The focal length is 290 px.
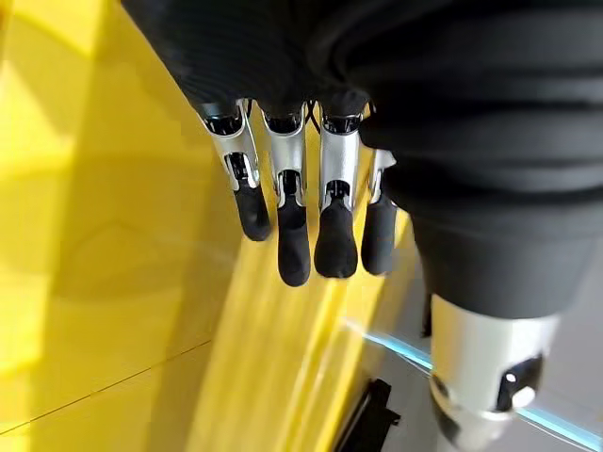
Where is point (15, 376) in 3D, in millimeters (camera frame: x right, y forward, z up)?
(-252, 251, -115)

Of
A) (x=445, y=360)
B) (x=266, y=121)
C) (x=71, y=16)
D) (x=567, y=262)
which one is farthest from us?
(x=71, y=16)

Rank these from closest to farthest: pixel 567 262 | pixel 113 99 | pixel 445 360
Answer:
1. pixel 567 262
2. pixel 445 360
3. pixel 113 99

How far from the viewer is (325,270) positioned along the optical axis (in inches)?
5.30

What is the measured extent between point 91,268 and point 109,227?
0.043 meters

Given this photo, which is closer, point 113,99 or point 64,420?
point 113,99

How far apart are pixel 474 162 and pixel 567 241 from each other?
21 millimetres

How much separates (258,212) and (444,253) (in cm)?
9.6

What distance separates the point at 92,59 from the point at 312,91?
25.5cm

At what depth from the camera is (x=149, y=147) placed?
0.976 ft

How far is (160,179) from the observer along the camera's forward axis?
31.8cm

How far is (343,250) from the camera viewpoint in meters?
0.132

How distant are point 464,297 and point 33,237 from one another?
307 mm

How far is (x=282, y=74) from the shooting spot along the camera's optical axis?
0.077 meters

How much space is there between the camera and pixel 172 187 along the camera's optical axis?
335 mm

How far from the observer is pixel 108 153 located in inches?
10.49

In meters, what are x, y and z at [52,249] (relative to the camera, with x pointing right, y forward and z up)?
(-0.216, 0.250, -0.005)

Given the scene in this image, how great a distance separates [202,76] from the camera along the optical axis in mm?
84

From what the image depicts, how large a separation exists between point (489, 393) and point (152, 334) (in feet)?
1.275

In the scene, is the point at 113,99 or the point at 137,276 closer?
the point at 113,99

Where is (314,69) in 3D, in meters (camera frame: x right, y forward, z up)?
(0.001, 0.068, 0.040)

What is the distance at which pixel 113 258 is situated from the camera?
298 mm

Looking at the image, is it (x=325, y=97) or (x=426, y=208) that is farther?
(x=325, y=97)
